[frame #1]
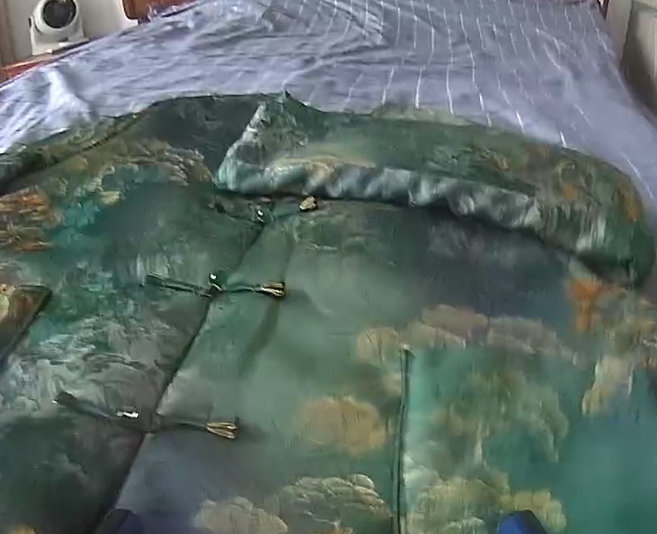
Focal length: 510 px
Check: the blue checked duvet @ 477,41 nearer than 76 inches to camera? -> yes
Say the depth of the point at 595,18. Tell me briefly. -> It's roughly 58.1 inches from the lens.
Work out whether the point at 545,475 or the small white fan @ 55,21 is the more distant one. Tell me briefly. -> The small white fan @ 55,21 is deeper.
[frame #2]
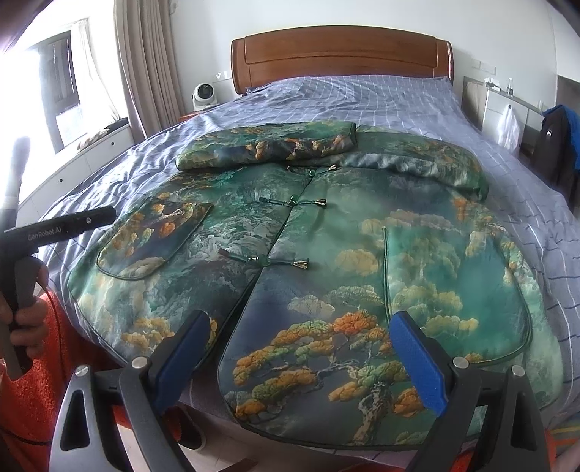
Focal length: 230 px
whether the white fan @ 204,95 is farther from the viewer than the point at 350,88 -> yes
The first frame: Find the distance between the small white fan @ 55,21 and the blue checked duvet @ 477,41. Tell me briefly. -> About 65.7 inches, straight-line.
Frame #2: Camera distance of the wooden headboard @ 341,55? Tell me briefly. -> 53.4 inches, roughly.
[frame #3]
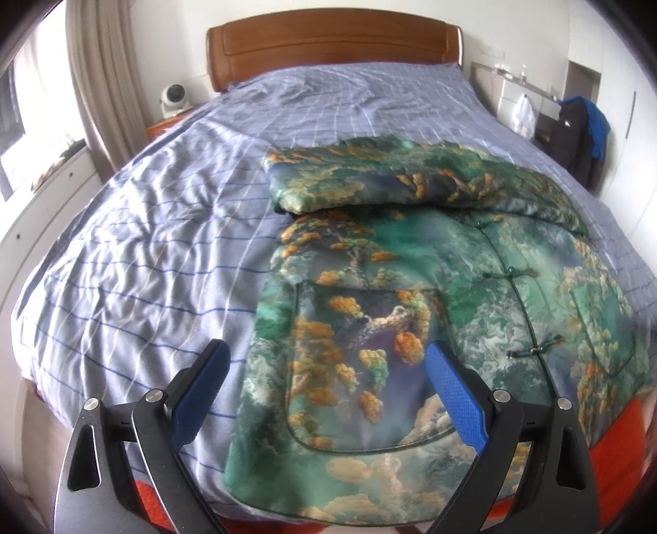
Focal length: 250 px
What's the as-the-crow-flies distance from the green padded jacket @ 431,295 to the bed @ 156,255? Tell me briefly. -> I get 13.7 inches.
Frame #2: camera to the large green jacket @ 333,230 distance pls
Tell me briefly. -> I'd estimate 8.7 inches.
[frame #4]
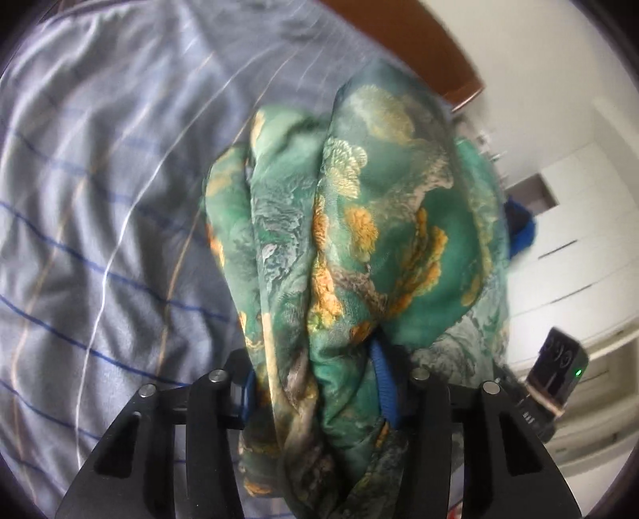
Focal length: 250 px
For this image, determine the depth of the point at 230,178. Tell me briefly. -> Around 4.3 inches.
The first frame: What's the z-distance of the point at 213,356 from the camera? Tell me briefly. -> Looks like 8.7 inches.
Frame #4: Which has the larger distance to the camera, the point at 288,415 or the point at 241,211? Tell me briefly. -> The point at 241,211 is deeper.
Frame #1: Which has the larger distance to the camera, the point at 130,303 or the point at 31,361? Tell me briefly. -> The more distant is the point at 130,303.
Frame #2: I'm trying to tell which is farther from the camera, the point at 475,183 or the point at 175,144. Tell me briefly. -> The point at 175,144 is more distant.
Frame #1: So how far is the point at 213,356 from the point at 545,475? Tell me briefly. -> Around 6.0 inches, point to point.
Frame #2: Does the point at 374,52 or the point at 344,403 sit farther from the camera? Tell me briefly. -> The point at 374,52, by depth.
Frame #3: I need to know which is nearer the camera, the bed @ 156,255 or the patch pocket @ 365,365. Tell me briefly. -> The patch pocket is nearer the lens.
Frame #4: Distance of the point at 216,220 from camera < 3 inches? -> no
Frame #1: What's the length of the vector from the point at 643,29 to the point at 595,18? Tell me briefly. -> Around 10.1 inches, point to point.
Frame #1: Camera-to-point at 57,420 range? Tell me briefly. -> The depth is 7.4 inches.
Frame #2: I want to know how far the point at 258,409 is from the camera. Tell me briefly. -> Close to 3.9 inches.
